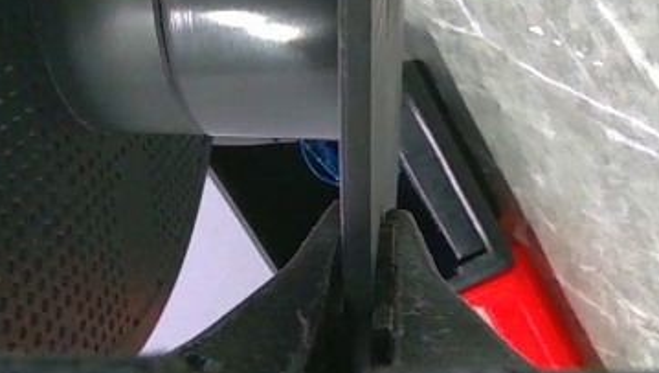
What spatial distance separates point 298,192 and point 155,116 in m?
0.351

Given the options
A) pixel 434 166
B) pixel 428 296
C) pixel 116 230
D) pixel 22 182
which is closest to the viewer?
pixel 428 296

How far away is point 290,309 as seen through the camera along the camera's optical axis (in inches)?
3.78

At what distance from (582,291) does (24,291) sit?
33.3cm

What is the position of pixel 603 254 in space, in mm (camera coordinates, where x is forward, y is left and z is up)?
(392, -138, -34)

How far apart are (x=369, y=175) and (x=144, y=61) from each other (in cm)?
7.8

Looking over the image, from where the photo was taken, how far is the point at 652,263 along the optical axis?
36.6cm

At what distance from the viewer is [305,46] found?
0.161 metres

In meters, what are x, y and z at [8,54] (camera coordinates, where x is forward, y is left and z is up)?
(0.153, 0.060, 0.025)

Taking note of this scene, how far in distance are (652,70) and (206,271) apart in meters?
0.539

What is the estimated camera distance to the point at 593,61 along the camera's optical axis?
1.029 ft

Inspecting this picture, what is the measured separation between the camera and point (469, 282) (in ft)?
1.344

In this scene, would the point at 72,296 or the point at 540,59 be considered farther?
the point at 540,59

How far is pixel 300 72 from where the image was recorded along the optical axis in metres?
0.165

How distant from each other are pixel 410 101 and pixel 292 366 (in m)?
0.307

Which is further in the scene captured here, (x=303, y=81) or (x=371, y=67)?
(x=303, y=81)

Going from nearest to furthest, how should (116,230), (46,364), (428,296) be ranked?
(46,364) < (428,296) < (116,230)

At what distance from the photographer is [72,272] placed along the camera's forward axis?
174 mm

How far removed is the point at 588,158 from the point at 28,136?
262 millimetres

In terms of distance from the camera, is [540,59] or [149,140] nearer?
[149,140]

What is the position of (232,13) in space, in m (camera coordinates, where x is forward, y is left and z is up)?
(0.161, 0.019, 0.035)

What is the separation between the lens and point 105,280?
18.6cm

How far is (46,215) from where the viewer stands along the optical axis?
0.166 meters
